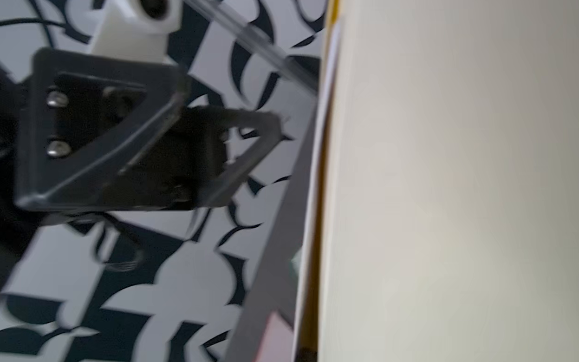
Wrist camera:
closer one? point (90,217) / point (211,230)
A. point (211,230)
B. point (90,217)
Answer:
B.
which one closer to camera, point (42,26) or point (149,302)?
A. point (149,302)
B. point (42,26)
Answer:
B.
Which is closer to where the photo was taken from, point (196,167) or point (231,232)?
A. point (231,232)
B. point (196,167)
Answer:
B.
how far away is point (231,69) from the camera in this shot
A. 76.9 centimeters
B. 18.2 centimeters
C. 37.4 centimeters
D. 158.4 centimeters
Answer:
A.
